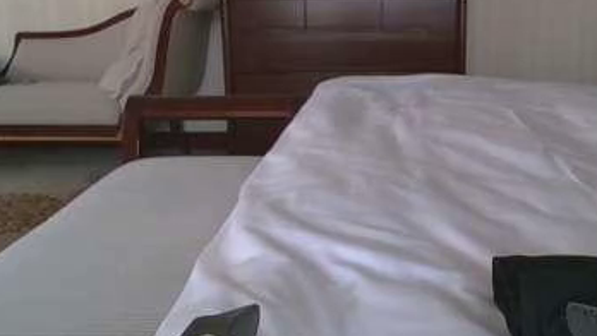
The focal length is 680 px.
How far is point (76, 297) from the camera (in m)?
0.93
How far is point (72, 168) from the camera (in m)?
3.33
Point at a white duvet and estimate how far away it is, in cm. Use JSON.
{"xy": [362, 235], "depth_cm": 65.7}
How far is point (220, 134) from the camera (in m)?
3.65
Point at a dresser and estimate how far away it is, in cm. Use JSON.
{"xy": [294, 35], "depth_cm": 319.7}
